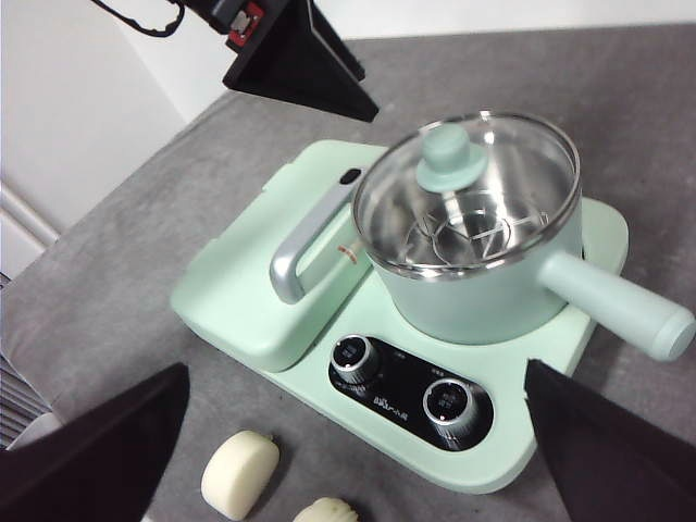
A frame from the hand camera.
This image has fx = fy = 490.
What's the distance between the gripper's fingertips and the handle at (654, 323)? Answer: roughly 202 mm
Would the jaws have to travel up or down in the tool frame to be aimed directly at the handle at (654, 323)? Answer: down
